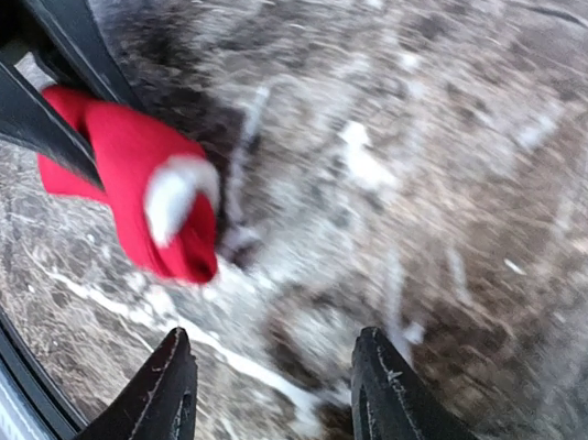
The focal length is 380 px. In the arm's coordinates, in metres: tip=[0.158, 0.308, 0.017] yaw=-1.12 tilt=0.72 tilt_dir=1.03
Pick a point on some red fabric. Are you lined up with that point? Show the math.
Red fabric: pixel (131, 142)
Where the gripper would land if lowered vertically: (290, 365)
Error right in the picture ≈ -0.029 m
Error up in the picture ≈ 0.063 m
Picture right, in the arm's axes = (cos(yaw), sin(yaw)) = (cos(-1.12), sin(-1.12)) = (0.436, -0.900)
Picture up, in the arm's axes = (-sin(yaw), cos(yaw)) = (0.900, 0.436)
Move = error right * picture right + error up * picture up = -0.029 * (0.436, -0.900) + 0.063 * (0.900, 0.436) = (0.044, 0.054) m
Target = tip + move = (0.158, 0.308) + (0.044, 0.054) = (0.202, 0.362) m
Length of the move = sqrt(0.044^2 + 0.054^2) = 0.070 m
Lined up (within 0.02 m)? 0.070 >= 0.02, so no
